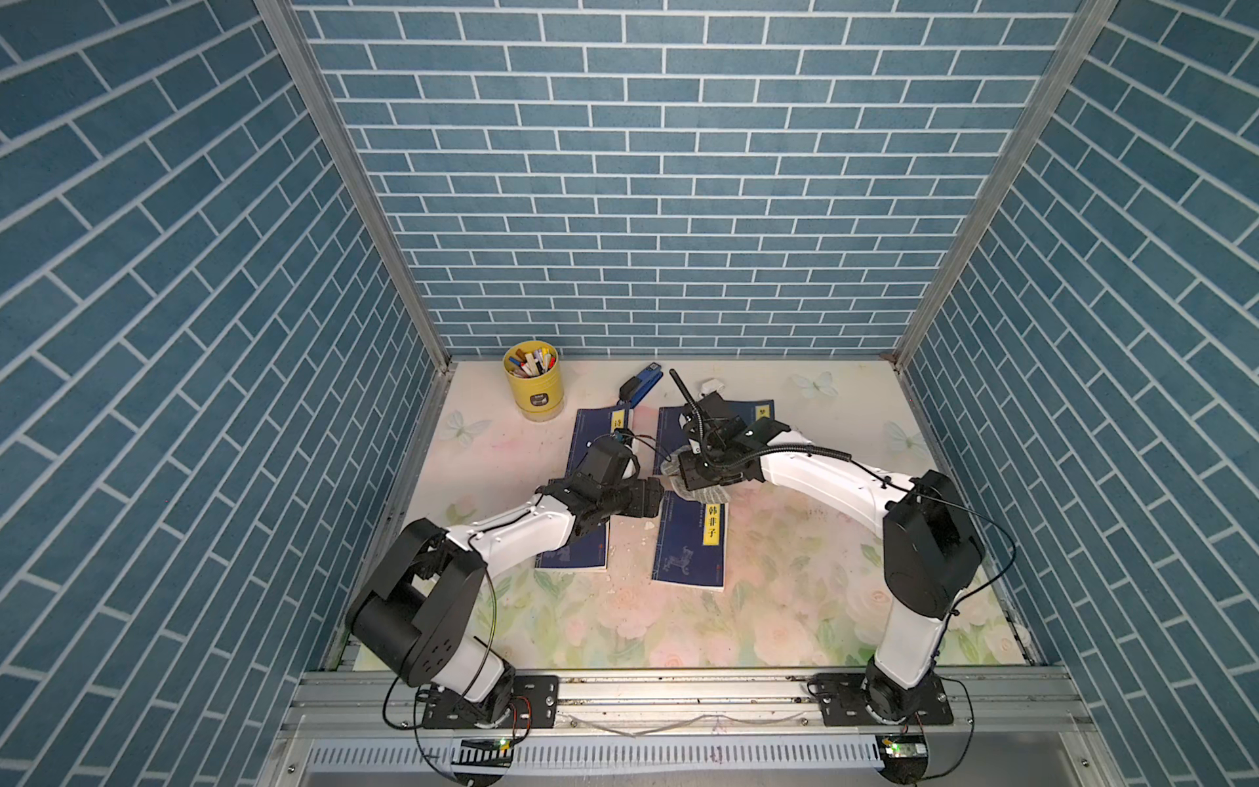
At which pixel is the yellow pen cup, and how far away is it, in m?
(536, 382), 1.004 m
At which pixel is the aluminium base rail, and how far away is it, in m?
(577, 704), 0.764 m
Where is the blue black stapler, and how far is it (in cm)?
(632, 391), 110.8 cm
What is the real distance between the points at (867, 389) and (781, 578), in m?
0.552
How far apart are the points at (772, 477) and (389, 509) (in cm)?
82.1
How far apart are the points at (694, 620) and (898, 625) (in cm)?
35.3
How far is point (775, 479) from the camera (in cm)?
63.5
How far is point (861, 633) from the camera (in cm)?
82.3
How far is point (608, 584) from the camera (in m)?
0.873
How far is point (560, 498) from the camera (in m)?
0.648
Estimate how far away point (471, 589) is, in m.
0.457
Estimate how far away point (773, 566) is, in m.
0.897
